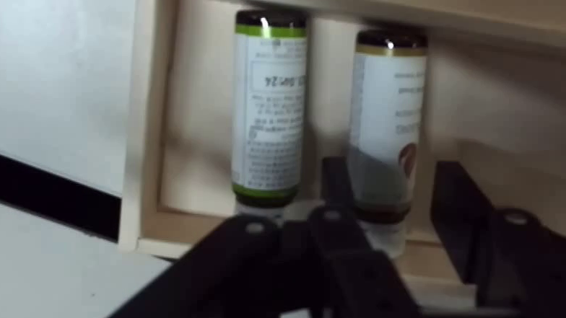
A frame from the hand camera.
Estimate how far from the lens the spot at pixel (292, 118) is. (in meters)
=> about 0.175 m
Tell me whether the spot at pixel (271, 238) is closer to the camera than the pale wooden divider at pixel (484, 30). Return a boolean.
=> true
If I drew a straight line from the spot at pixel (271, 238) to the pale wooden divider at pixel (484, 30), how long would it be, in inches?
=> about 4.3 in
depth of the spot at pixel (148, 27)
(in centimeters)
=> about 16.3 cm
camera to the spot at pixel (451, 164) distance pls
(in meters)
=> about 0.160 m
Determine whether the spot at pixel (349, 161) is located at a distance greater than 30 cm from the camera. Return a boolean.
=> false
